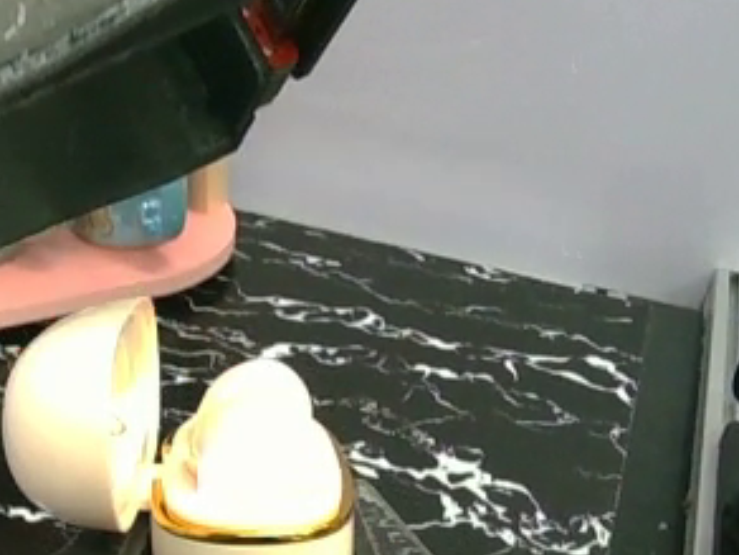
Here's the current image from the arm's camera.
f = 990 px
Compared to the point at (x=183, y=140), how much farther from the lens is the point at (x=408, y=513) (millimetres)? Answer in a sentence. The point at (x=408, y=513) sits 291 millimeters further back.
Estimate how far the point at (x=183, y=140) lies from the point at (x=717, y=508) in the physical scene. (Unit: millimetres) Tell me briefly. 431 millimeters
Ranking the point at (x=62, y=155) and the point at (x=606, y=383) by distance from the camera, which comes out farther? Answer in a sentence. The point at (x=606, y=383) is farther.
